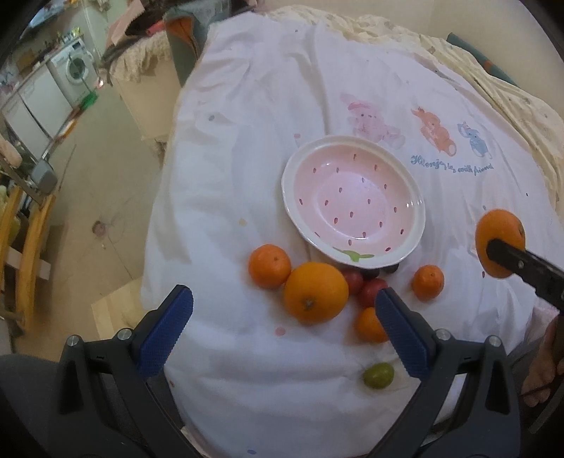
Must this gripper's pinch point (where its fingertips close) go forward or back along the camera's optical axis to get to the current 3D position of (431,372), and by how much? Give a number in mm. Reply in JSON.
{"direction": "back", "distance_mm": 86}

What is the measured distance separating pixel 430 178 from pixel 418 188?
59 mm

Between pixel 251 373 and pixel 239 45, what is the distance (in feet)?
2.087

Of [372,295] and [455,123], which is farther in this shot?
[455,123]

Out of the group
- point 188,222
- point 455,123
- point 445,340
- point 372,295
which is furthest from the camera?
point 455,123

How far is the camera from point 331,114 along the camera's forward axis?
1.123 ft

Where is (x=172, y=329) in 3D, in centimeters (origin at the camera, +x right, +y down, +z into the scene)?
(-5.0, 4.7, 8.1)

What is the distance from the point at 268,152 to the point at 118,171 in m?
1.053

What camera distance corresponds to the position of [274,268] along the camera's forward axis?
7.94 inches

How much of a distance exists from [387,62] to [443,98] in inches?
8.18

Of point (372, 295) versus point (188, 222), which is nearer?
point (372, 295)

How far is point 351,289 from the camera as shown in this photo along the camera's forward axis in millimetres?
217

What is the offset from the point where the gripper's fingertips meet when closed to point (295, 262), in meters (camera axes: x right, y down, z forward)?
(0.013, 0.005, 0.103)

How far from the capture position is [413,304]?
219 mm

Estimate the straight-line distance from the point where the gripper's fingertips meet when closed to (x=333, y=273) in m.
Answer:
0.080

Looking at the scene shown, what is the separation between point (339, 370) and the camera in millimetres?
179

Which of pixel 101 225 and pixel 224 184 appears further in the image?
pixel 101 225

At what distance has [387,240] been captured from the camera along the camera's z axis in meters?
0.256

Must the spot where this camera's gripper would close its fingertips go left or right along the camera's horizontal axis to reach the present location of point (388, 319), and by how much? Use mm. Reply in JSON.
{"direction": "right", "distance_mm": 51}

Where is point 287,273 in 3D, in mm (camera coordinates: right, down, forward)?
(4, 46, 206)

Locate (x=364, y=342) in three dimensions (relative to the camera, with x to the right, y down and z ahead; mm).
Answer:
(87, 124, 196)

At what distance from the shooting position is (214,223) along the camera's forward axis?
0.770 feet

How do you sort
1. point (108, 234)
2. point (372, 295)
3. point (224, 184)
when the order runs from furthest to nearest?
point (108, 234) > point (224, 184) > point (372, 295)

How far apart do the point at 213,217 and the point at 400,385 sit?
29.0cm

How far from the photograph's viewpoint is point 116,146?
0.954 metres

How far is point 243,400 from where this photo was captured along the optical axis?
160 millimetres

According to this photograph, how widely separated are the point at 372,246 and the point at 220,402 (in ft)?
0.822
